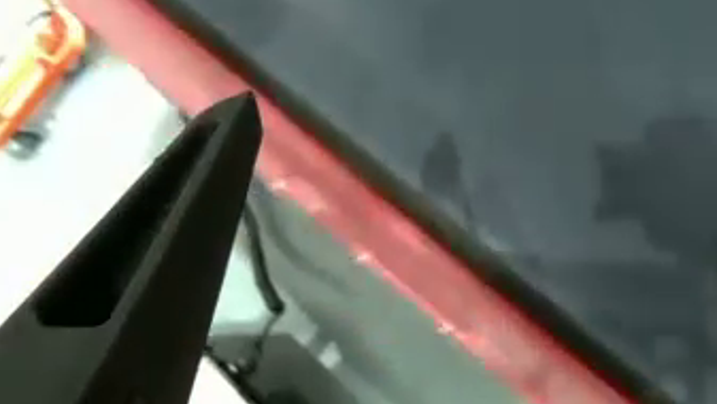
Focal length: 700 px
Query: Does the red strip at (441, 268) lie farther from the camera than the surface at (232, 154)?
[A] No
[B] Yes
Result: B
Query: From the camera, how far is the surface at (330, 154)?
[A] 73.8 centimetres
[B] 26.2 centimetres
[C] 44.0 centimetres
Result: B
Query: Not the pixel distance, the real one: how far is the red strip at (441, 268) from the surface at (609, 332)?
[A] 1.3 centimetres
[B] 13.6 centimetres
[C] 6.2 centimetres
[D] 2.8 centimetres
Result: C
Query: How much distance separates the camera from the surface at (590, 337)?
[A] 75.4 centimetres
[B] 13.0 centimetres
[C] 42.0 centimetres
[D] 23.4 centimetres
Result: D
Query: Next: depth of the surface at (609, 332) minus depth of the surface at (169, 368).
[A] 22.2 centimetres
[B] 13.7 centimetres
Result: B
